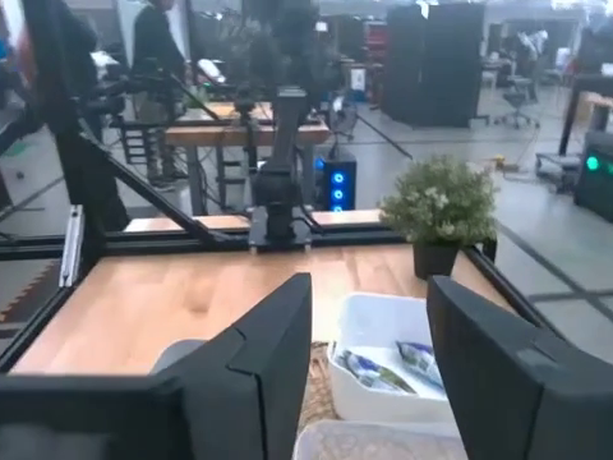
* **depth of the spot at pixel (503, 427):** 0.07 m
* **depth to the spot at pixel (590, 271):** 2.66 m
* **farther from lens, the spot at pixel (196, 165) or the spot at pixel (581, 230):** the spot at pixel (581, 230)
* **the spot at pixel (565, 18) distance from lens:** 4.35 m
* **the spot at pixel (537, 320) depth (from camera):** 0.60 m
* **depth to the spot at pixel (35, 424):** 0.04 m
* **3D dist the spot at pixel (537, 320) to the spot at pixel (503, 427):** 0.62 m
